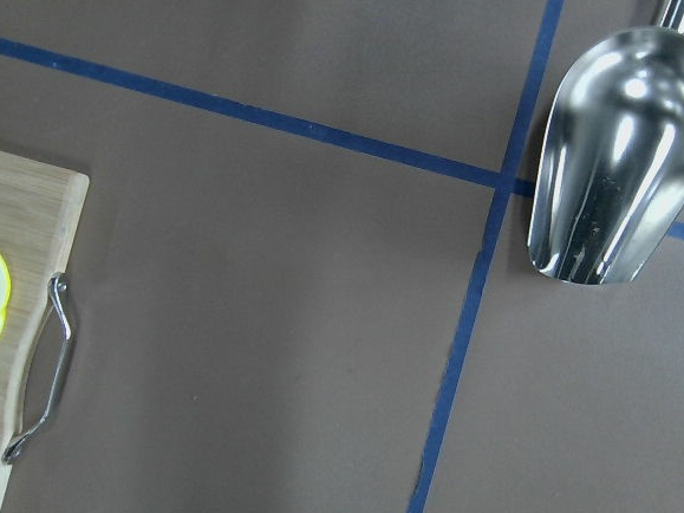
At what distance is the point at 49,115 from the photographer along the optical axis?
0.341 m

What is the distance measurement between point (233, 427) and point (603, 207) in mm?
261

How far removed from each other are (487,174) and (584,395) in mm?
153

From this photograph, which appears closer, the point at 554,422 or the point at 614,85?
the point at 614,85

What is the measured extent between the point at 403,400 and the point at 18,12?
13.39 inches

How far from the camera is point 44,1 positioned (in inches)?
13.34

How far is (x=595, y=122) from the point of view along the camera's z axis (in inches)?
12.13

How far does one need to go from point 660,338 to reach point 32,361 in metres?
0.394

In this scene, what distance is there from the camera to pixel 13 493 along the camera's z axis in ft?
1.136

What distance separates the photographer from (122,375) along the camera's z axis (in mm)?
345

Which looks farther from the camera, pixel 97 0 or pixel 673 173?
pixel 97 0

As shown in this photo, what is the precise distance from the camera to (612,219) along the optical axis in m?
0.315

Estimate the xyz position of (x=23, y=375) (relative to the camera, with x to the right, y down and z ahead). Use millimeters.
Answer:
(-193, 72, 334)

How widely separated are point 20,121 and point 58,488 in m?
0.230

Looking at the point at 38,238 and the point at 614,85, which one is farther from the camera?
the point at 38,238

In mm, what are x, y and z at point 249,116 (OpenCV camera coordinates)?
(-57, -87, 340)

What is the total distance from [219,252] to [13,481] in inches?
7.58

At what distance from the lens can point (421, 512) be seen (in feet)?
1.138

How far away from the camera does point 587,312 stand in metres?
0.343

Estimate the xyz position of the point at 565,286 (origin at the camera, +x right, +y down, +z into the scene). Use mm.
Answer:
(141, 19, 343)

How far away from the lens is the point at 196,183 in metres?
0.342
